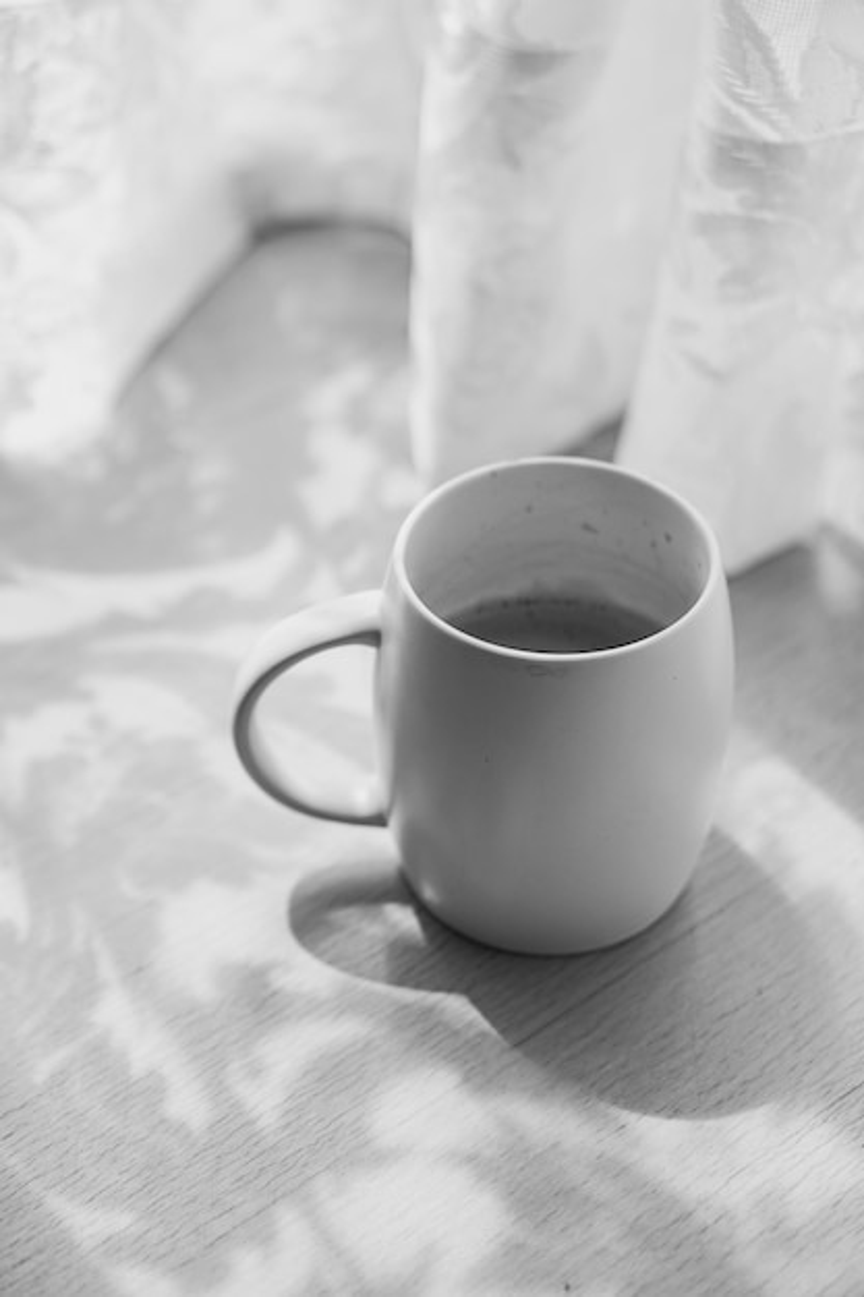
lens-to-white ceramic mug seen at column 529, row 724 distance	62.0 cm
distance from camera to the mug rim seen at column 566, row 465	67.8 cm
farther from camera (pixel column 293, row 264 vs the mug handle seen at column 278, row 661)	pixel column 293, row 264
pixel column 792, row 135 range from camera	68.3 cm
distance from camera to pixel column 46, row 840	71.7 cm
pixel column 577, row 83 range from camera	72.8 cm
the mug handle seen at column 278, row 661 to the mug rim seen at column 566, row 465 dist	9.3 cm
